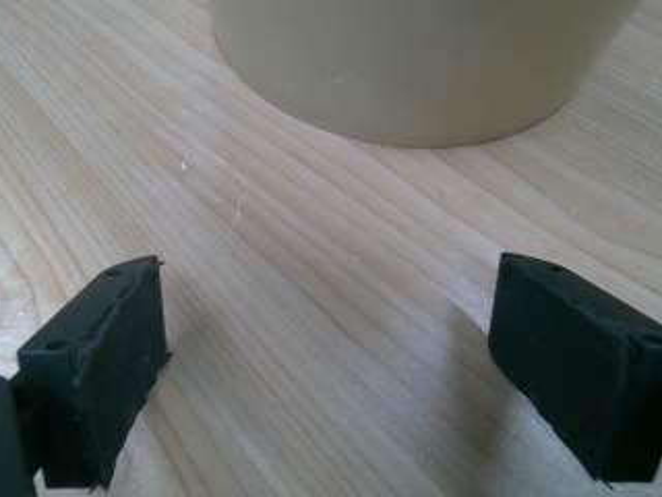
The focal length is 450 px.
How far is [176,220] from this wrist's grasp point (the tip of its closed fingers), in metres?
0.042

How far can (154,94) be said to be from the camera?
139mm

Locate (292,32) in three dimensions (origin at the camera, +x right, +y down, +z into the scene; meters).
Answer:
(-0.010, -0.056, 0.115)

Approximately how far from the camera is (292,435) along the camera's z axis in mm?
94

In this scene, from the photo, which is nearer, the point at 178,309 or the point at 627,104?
the point at 178,309

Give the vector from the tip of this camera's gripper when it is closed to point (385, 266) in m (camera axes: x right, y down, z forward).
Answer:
(0.015, -0.002, 0.003)

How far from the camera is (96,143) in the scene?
12.7cm

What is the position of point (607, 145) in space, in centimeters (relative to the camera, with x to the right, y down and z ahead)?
(8.2, -3.1, 14.2)

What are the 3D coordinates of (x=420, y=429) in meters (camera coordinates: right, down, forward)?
(0.019, 0.038, 0.097)

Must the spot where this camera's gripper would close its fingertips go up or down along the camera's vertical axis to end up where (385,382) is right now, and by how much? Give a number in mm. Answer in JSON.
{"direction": "down", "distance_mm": 23}

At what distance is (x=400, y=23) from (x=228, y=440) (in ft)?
0.323

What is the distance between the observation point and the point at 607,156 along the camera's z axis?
0.459ft

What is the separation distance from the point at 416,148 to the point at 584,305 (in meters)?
0.077

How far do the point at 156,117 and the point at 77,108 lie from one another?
25 millimetres

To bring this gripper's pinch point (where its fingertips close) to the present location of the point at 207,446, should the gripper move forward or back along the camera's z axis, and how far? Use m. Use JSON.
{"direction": "back", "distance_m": 0.022}

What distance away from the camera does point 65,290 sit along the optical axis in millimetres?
104

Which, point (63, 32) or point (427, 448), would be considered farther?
point (63, 32)

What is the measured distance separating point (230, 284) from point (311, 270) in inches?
0.80

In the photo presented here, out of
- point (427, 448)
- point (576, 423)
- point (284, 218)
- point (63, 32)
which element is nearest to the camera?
point (576, 423)

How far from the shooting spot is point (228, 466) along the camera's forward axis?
3.52 inches

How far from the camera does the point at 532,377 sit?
80 millimetres

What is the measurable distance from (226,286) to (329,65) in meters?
0.063

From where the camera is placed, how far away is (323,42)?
0.113m

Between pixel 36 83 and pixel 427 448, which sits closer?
pixel 427 448

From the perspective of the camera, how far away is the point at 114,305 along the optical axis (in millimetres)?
66

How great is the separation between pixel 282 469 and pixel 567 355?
57 millimetres

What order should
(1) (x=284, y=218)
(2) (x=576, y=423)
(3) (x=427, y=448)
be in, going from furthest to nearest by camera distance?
(1) (x=284, y=218) → (3) (x=427, y=448) → (2) (x=576, y=423)
